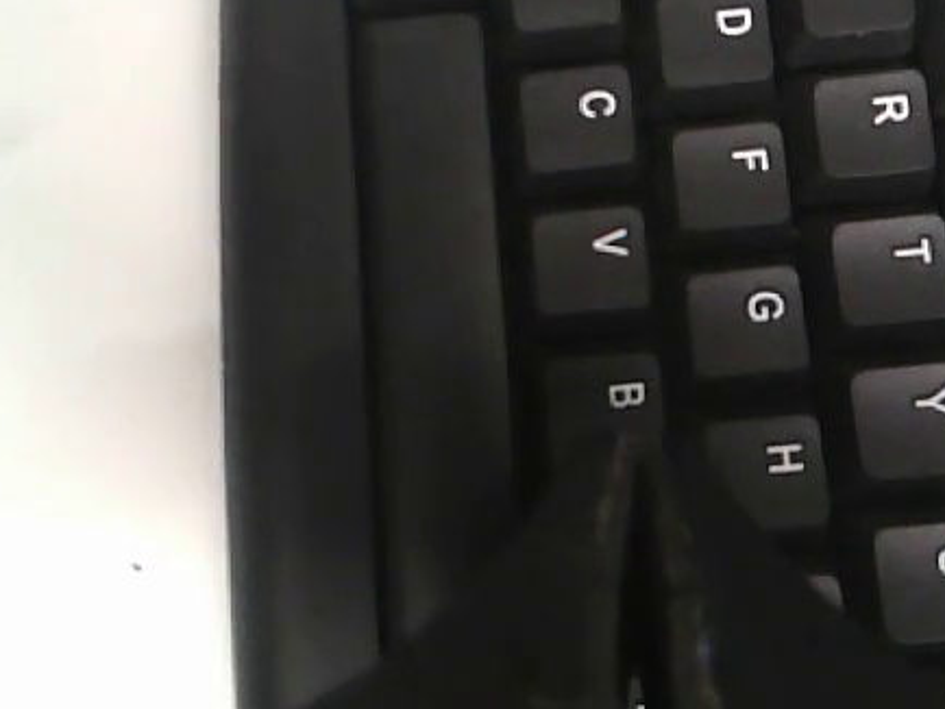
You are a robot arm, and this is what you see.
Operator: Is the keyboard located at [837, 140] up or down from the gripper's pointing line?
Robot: up
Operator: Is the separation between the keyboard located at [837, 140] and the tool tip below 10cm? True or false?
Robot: true
